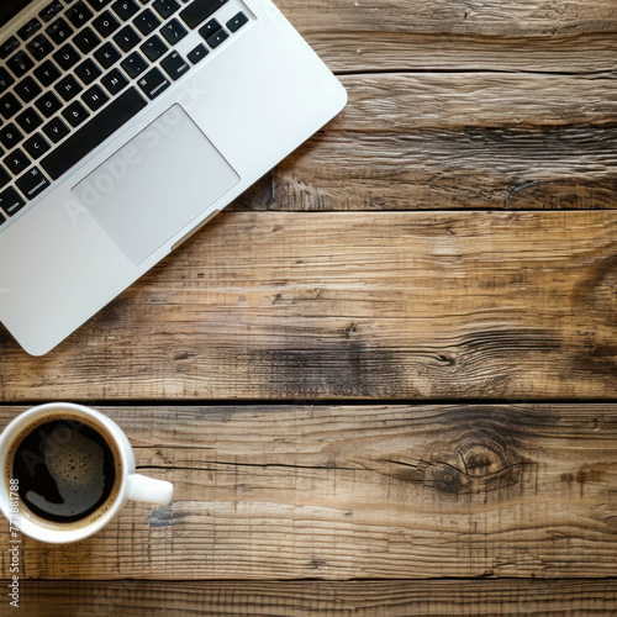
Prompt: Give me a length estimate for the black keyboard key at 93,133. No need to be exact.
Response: It comes to about 3 inches.

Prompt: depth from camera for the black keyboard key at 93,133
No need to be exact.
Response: Maybe 24 inches.

